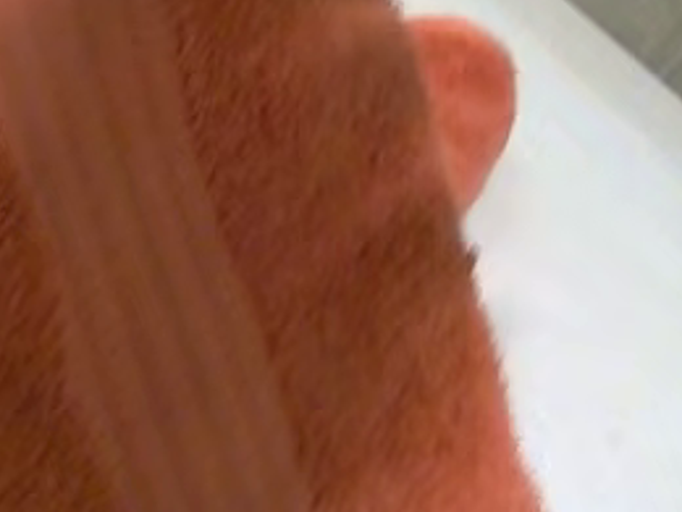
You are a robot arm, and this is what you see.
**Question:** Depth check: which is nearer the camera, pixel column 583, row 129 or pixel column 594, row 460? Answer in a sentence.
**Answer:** Pixel column 594, row 460 is nearer the lens.

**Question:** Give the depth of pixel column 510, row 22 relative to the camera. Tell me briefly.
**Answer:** Roughly 57.3 cm.

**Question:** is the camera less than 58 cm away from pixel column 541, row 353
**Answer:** yep

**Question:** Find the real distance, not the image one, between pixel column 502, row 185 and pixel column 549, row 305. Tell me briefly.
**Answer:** Estimated: 6.7 cm.

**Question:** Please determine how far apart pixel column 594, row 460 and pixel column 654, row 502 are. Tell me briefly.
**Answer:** approx 1.9 cm

